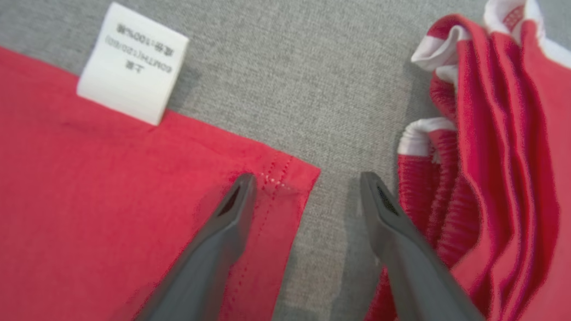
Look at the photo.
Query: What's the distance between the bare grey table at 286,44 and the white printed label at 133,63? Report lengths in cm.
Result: It comes to 6.0 cm.
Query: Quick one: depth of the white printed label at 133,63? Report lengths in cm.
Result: Around 8.5 cm.
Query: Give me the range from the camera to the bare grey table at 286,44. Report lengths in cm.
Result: 11.5 cm.
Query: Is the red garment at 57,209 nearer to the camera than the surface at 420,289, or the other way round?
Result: The nearer one is the surface at 420,289.
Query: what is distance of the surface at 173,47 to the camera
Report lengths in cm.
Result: Approximately 8.5 cm.
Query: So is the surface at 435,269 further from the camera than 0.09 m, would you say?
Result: Nope.
